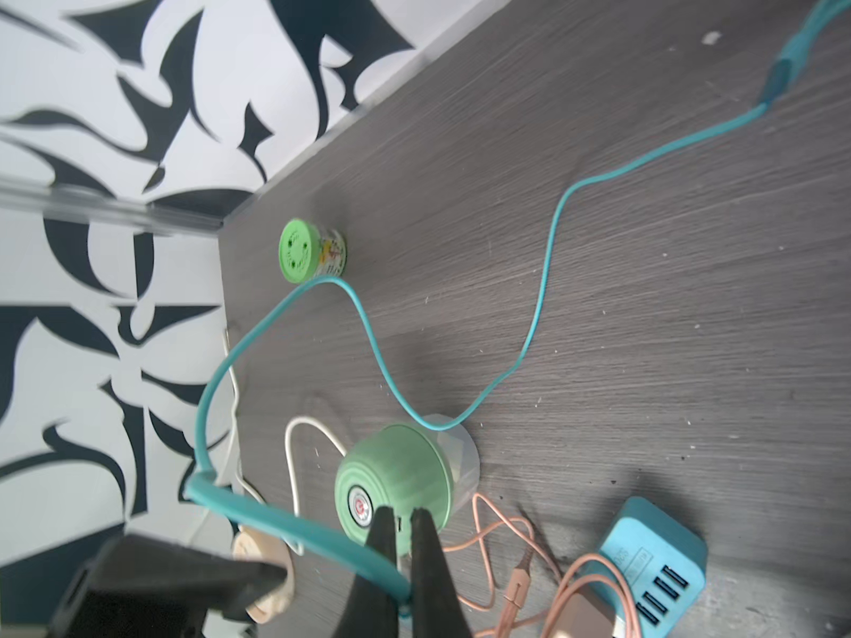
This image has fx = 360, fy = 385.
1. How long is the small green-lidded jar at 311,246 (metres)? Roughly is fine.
0.08m
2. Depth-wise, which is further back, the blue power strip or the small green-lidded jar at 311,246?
the small green-lidded jar
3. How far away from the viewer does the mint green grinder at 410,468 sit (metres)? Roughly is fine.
0.26m
